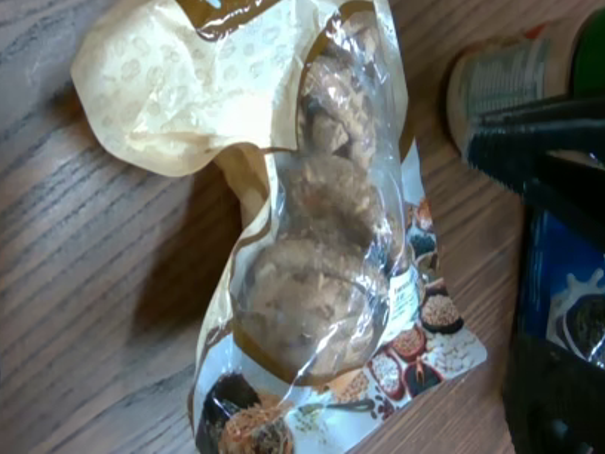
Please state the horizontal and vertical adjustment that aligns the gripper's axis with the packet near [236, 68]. left 0.1 cm, up 3.8 cm
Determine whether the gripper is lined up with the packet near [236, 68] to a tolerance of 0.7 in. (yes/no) no
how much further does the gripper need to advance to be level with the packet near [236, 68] 8.5 cm
